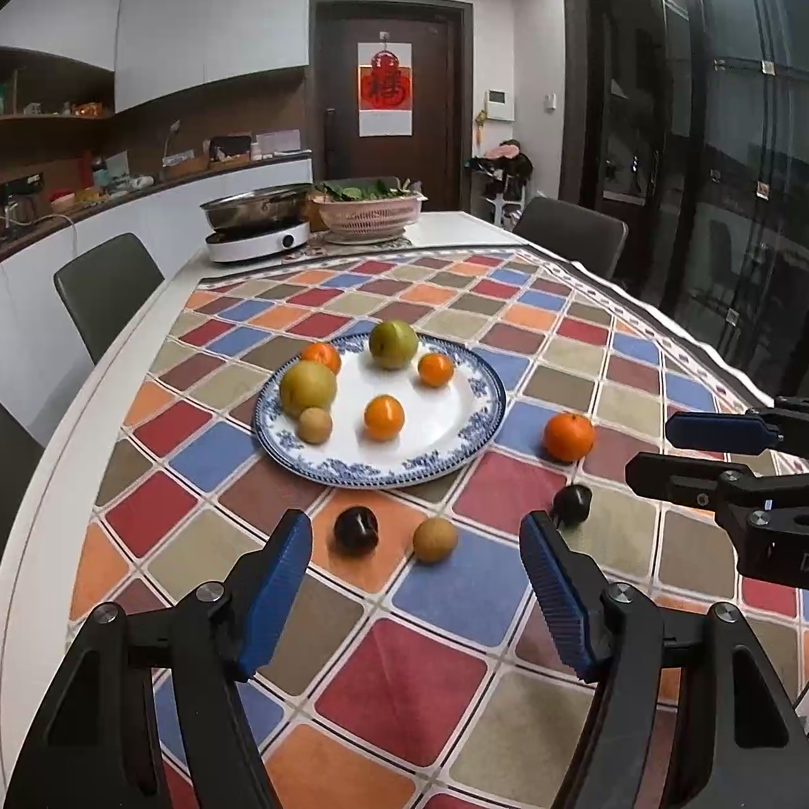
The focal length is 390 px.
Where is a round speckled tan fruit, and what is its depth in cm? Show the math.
Location: (436, 536)
Edges: (413, 540), (456, 540)
Apparent span = 456 − 413 = 43 px
Physical span ≈ 2.5 cm
Depth = focal length × physical span ÷ apparent span = 390 × 2.5 ÷ 43 = 22.7 cm
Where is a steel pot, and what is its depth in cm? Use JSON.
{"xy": [263, 208], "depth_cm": 66.9}
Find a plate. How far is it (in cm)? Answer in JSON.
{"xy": [453, 419], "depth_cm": 32.1}
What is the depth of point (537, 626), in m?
0.186
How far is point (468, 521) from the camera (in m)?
0.245
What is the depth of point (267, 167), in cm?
151.4
